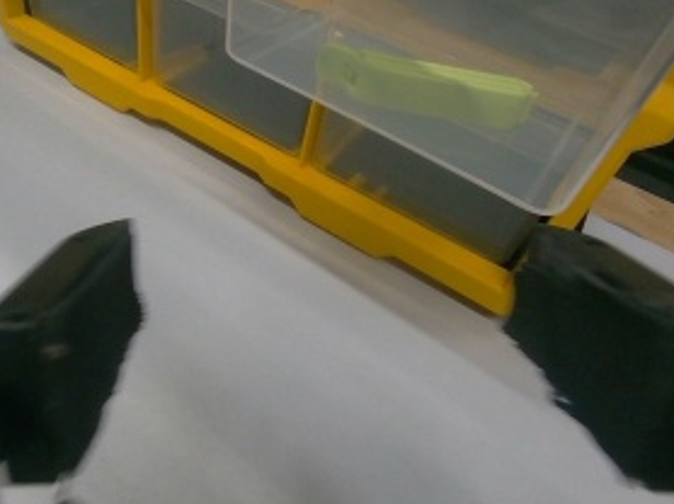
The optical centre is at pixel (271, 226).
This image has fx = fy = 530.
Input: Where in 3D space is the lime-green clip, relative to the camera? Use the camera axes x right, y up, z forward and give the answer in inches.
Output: 1.9, 1.3, 5.3
